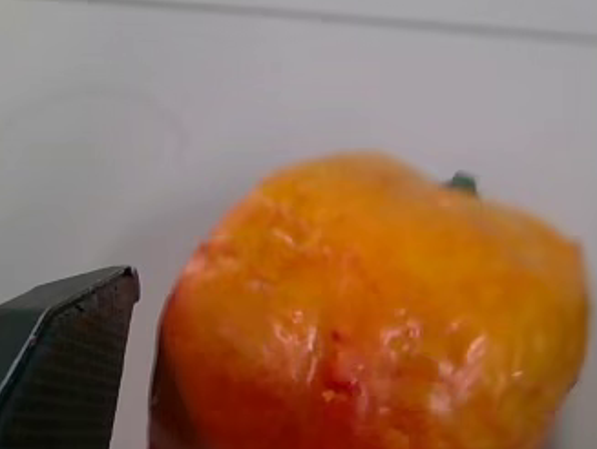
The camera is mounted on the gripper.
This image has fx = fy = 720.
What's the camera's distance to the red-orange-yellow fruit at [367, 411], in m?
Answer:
Roughly 0.076 m.
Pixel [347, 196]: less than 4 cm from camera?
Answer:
no
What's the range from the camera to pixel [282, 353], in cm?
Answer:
8.1 cm.
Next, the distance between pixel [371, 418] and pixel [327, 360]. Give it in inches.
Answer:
Estimated: 0.3 in.
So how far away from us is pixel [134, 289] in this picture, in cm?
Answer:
I'd estimate 9.3 cm.
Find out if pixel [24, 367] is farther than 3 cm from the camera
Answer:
yes
